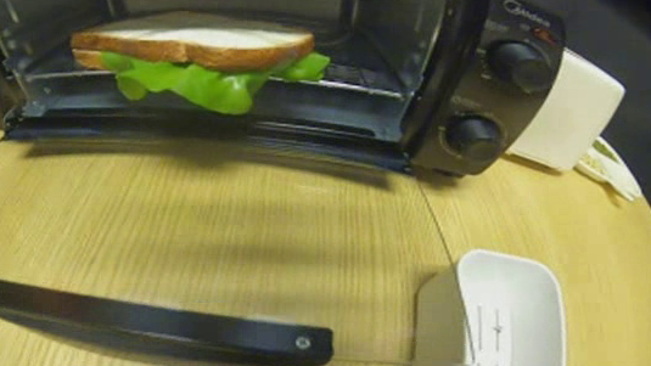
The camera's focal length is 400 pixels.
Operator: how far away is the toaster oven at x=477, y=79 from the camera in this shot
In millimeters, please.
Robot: 203
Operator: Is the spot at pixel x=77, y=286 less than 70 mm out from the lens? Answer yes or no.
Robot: No
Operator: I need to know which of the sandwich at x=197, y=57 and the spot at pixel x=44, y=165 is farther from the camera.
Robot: spot at pixel x=44, y=165
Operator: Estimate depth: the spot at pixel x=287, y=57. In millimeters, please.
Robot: 214
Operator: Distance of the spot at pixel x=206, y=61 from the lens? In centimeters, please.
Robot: 19.3
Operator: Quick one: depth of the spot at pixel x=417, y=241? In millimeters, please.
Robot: 241
